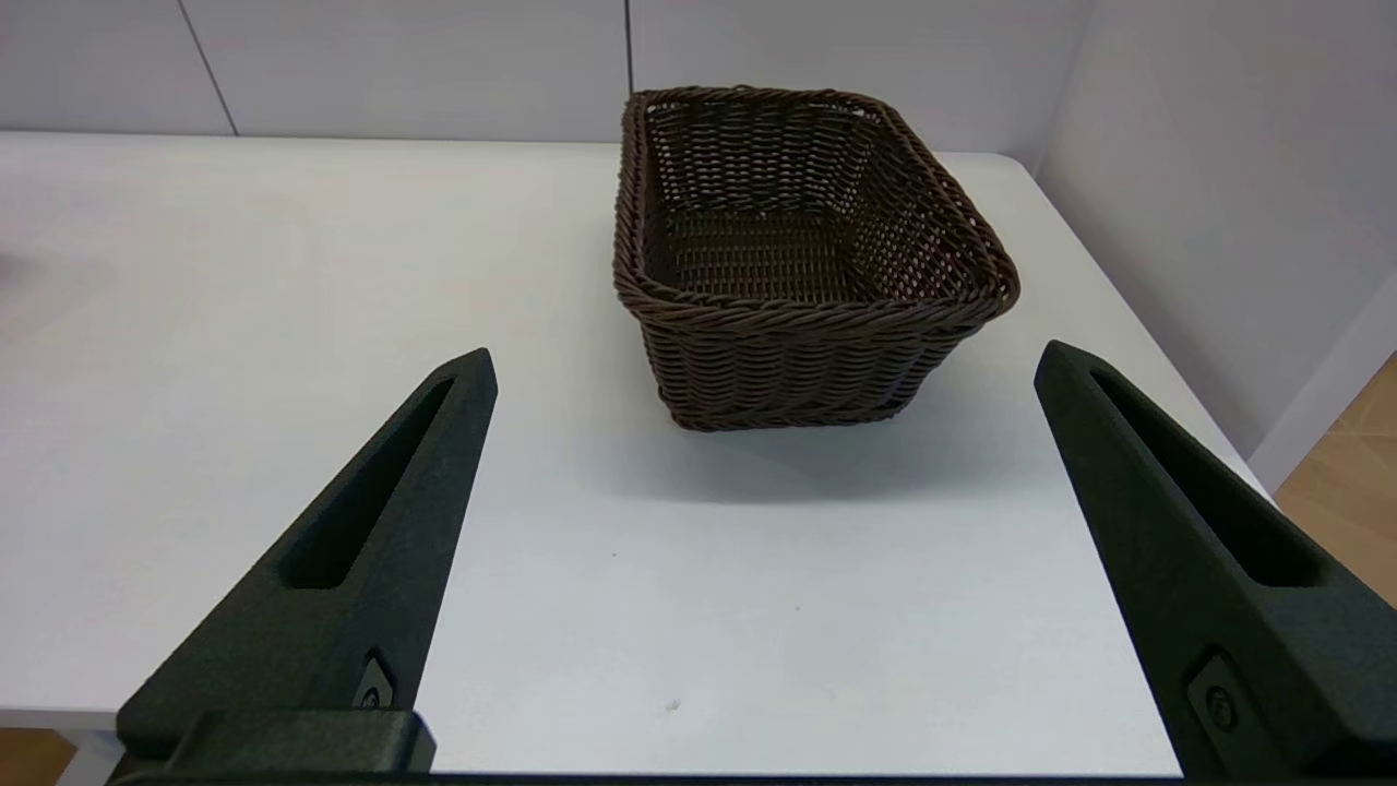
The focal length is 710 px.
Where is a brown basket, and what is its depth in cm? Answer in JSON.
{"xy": [812, 271], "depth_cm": 51.6}
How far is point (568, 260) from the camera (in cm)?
53.3
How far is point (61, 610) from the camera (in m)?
0.301
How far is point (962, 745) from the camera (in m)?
0.260
